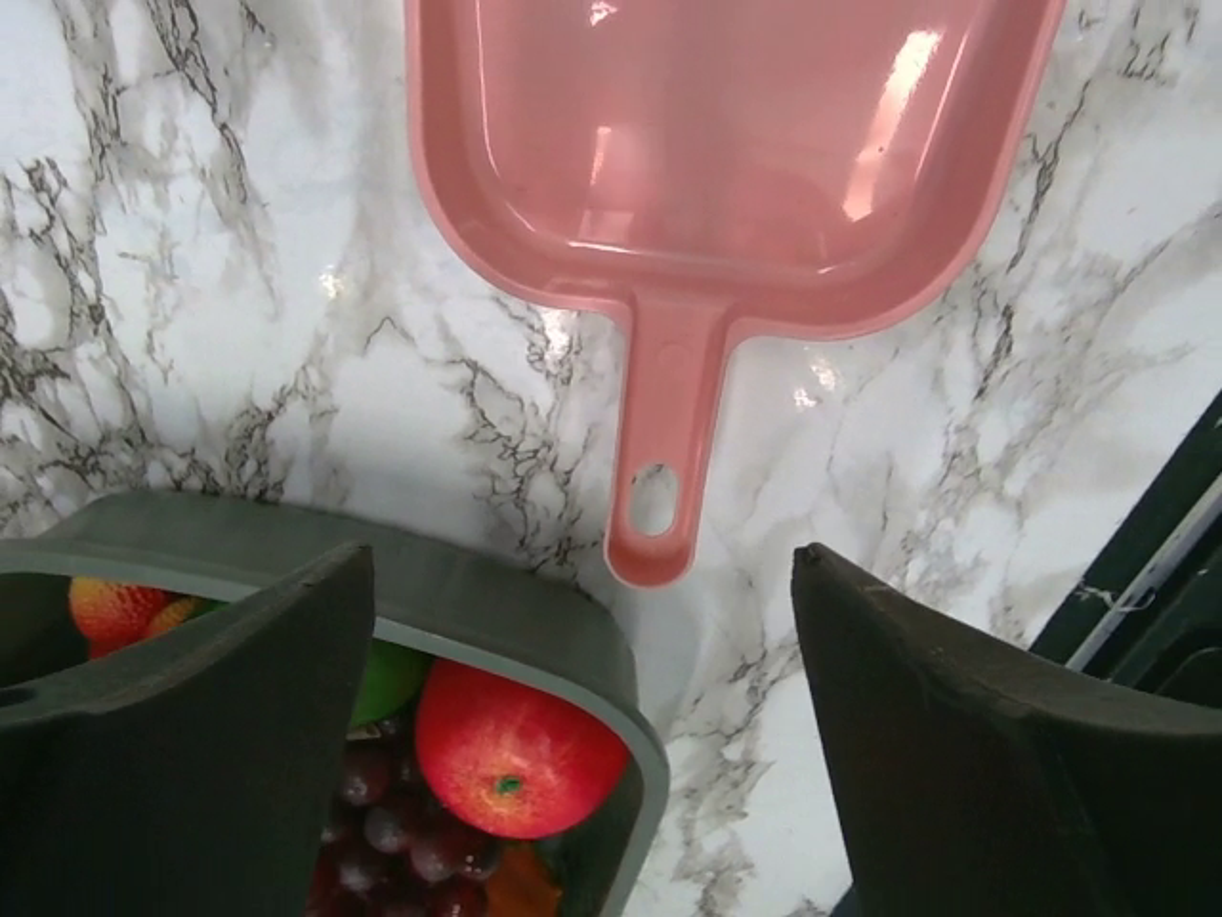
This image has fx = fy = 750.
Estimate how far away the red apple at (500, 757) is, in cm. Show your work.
Real size ≈ 6.9 cm
Edges: (415, 726), (607, 796)
Apparent size = sqrt((607 - 415)^2 + (796 - 726)^2) = 204 px
Depth = focal length * real size / apparent size = 750 * 6.9 / 204 = 25.4 cm
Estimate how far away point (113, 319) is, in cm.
24.1
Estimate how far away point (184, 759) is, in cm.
8.3
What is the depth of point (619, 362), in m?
0.233
